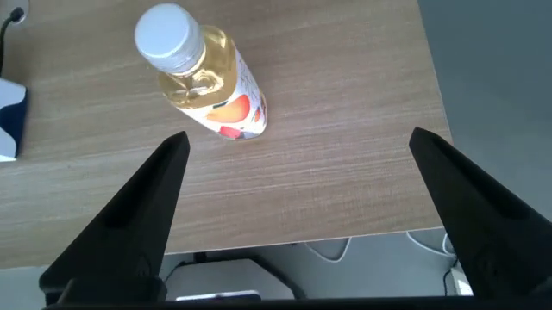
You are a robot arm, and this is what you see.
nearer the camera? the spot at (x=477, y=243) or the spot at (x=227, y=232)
the spot at (x=477, y=243)
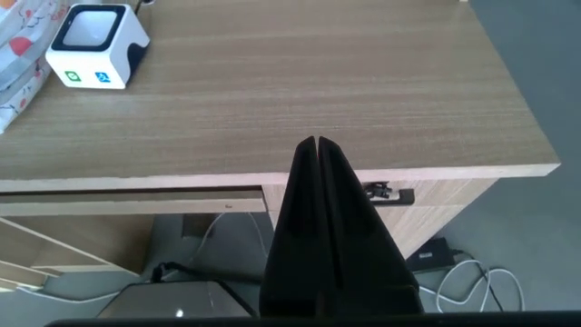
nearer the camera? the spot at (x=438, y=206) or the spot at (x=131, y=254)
the spot at (x=438, y=206)
